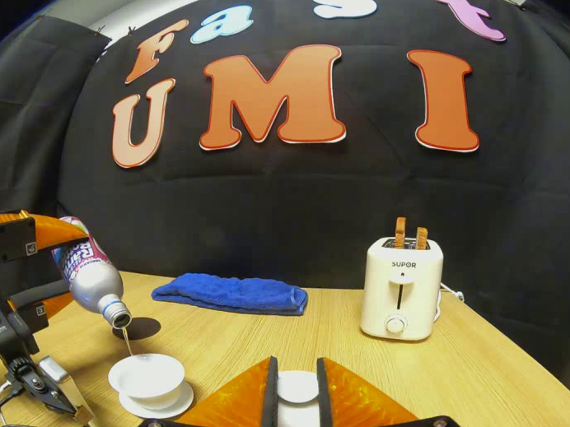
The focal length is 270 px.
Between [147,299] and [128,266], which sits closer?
[147,299]

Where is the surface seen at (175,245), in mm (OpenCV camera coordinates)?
(-317, 97, 705)

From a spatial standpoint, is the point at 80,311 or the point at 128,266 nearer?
the point at 80,311

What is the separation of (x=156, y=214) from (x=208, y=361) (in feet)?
1.77

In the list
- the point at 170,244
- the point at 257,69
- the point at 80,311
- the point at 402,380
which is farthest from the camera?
the point at 170,244

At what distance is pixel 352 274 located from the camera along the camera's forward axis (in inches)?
23.47

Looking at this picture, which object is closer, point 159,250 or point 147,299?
point 147,299

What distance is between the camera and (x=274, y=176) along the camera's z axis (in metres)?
0.61

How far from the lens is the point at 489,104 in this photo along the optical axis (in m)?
0.41

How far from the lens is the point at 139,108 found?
28.26 inches

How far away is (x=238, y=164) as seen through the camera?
2.077 ft

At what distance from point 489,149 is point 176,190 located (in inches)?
30.83

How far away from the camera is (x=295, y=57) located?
554mm

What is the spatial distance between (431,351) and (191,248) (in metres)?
0.64

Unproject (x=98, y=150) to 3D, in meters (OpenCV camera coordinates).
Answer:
(-0.689, -0.294, 0.774)

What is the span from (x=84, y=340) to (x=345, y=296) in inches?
22.44

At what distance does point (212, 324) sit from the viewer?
43.7 centimetres

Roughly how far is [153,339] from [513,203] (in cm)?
78.0

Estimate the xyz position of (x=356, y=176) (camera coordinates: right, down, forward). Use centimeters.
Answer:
(15.3, -9.4, 55.2)

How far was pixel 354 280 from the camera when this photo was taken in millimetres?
599

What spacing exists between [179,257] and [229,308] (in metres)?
0.29

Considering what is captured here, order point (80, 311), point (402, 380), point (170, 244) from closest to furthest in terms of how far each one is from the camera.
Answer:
point (402, 380), point (80, 311), point (170, 244)

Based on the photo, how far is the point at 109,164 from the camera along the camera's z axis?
753 millimetres
